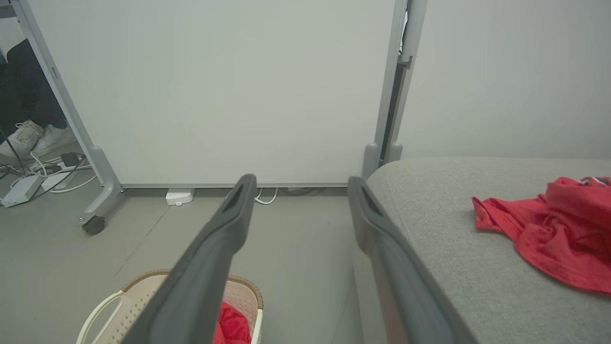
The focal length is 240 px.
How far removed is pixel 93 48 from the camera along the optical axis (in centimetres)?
63.1

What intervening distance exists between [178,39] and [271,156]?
42.6 centimetres

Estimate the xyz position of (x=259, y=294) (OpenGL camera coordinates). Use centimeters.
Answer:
(-8.2, -23.3, -43.8)

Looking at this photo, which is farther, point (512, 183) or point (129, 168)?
point (129, 168)

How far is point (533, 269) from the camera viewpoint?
0.236 meters

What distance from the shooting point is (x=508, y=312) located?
0.210m

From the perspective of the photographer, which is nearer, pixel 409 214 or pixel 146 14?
pixel 409 214

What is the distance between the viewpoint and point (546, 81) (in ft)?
2.082

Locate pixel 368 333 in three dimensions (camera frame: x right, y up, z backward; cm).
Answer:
(10.5, -26.0, -36.5)

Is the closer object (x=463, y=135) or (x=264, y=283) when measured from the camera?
(x=264, y=283)

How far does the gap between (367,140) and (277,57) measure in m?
0.377

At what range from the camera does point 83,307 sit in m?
0.572

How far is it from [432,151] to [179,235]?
2.939 feet

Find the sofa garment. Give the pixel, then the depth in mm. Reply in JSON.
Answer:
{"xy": [559, 229], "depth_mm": 232}

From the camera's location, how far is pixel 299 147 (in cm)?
78.7

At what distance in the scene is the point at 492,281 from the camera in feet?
0.774

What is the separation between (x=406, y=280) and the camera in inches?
2.41

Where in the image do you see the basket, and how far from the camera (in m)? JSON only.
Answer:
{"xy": [142, 286], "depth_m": 0.476}

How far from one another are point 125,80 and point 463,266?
2.978ft
